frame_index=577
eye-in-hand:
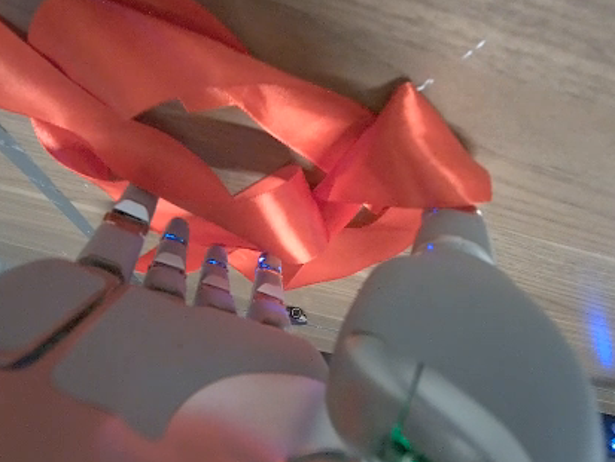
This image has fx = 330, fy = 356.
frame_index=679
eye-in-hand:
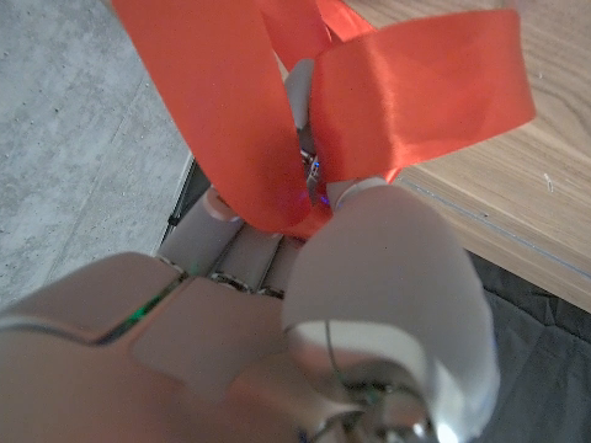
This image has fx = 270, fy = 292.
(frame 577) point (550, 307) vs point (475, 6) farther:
point (550, 307)
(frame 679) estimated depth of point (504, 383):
783 mm
